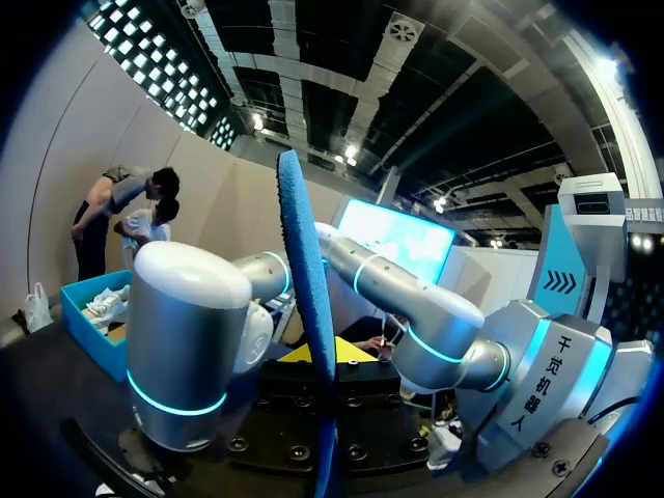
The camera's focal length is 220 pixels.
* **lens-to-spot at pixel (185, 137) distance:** 1.79 m
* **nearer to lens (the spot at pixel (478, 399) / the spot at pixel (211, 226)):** the spot at pixel (478, 399)
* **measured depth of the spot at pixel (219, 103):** 5.23 m
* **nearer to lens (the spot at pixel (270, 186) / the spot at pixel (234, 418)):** the spot at pixel (234, 418)
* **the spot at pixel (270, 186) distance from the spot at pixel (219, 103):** 5.80 m
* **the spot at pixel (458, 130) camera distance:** 3.82 m
